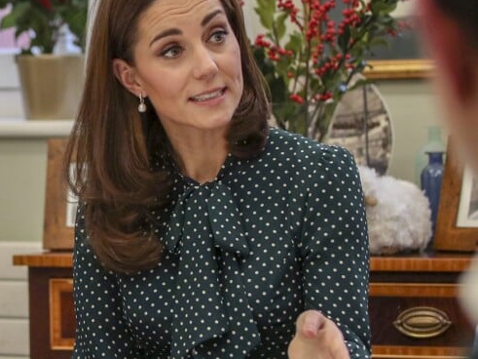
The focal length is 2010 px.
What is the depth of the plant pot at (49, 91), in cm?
513.3
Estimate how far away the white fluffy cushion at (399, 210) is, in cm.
400.9
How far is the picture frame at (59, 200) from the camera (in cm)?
445.6
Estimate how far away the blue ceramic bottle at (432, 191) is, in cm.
425.7
